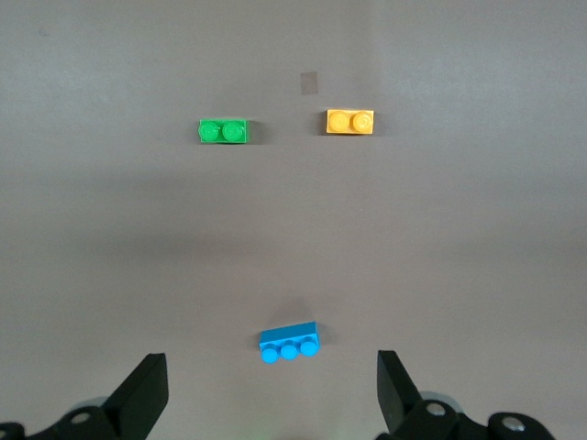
1. Determine the additional camera distance of point (x=361, y=393) over point (x=475, y=188). A rough figure will do.
4 inches
2. between point (x=295, y=90) and point (x=227, y=361) which is further from camera
point (x=227, y=361)
3. Quick one: depth of point (x=362, y=331)? A rough figure will do.
24 inches
